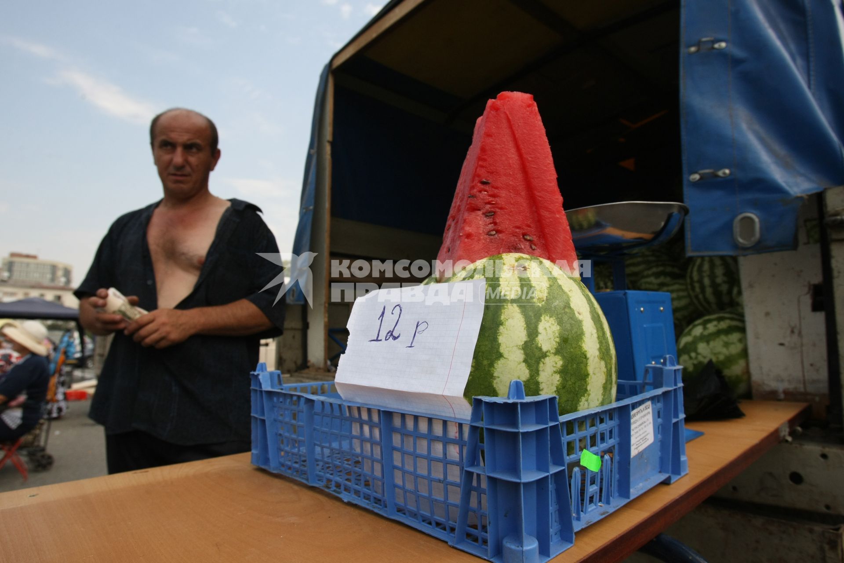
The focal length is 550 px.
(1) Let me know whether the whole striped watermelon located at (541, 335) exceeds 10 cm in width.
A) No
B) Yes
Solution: B
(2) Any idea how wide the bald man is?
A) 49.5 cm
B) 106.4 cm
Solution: A
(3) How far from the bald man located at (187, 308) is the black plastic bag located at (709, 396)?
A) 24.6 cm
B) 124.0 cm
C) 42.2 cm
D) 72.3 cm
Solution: B
